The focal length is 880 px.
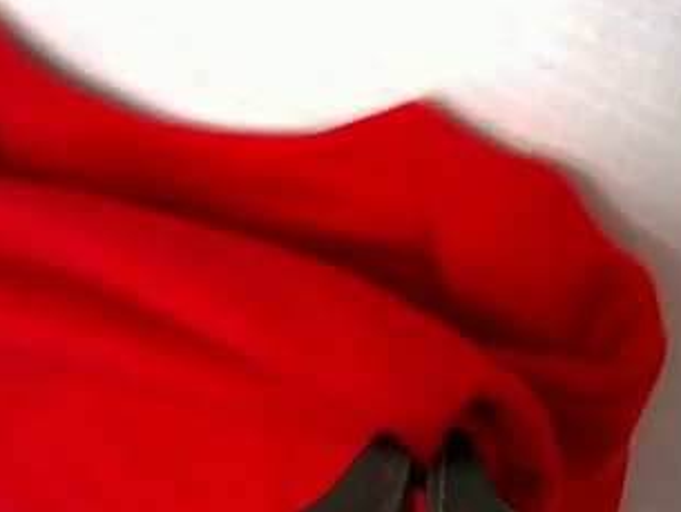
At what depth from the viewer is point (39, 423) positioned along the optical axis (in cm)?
22.6

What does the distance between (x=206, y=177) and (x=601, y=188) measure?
8.0cm

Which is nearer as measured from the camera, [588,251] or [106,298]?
[588,251]

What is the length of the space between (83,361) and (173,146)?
0.052 metres

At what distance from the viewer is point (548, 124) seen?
0.144 metres

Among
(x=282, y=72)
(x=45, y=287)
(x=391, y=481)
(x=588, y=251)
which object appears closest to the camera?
(x=391, y=481)

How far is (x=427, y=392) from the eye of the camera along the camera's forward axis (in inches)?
5.56

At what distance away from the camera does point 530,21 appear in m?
0.139

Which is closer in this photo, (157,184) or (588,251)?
(588,251)

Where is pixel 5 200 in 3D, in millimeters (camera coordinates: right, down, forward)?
(-71, -11, 200)

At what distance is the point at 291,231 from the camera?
17.3cm

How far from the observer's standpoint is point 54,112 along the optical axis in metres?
0.201

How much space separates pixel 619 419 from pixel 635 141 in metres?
0.047

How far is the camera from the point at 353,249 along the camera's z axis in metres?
0.166

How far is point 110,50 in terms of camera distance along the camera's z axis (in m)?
0.195

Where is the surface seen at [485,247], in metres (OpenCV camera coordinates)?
(0.025, -0.001, 0.148)

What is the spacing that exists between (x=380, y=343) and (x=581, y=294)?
0.035 metres

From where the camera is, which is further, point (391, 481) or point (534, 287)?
point (534, 287)

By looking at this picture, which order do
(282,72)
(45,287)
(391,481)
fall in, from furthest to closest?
(45,287), (282,72), (391,481)

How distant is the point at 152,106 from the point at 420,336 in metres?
0.081

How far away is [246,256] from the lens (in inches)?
6.72

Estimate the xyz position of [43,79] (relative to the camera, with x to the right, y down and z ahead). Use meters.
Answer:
(-0.063, -0.037, 0.202)

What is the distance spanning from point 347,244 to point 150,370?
5.4 cm
